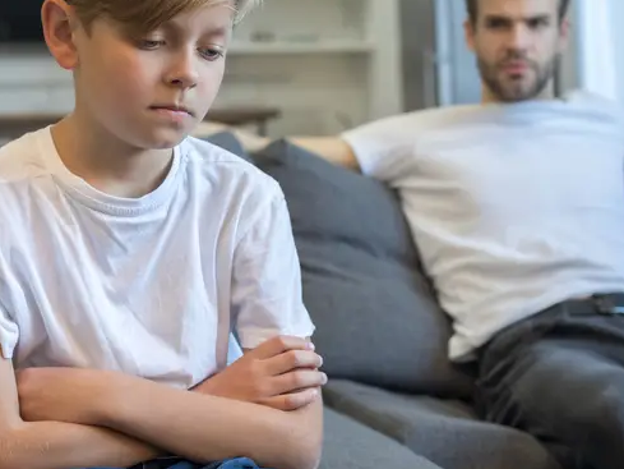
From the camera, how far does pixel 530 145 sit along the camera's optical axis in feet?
7.26

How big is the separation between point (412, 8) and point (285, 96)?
1.42 meters

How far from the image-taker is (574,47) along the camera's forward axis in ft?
14.0

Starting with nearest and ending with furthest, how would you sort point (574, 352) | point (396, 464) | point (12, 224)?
point (12, 224) → point (396, 464) → point (574, 352)

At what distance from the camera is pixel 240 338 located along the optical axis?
129 cm

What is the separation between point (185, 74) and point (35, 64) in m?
4.82

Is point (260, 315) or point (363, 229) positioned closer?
point (260, 315)

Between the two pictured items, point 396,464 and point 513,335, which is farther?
point 513,335

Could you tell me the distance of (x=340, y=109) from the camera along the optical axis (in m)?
6.02

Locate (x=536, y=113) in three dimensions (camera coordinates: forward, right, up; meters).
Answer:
(2.28, 0.44, 0.24)

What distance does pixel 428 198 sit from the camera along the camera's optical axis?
220 cm

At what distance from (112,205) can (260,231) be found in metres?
0.17

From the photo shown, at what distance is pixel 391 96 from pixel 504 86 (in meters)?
3.29

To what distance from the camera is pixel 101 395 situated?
1.15m

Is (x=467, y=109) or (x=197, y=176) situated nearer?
(x=197, y=176)

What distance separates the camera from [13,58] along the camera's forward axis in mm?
5692

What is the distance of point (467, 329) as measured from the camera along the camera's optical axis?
6.66 feet

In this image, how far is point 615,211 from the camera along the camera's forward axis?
218 cm

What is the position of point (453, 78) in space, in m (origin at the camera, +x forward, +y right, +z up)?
(4.37, 0.54, 0.59)

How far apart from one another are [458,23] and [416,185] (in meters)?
2.30

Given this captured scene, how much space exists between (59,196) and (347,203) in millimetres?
1023

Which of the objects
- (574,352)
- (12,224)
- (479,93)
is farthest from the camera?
(479,93)

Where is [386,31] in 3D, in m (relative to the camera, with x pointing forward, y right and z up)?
(5.60, 0.36, 0.98)
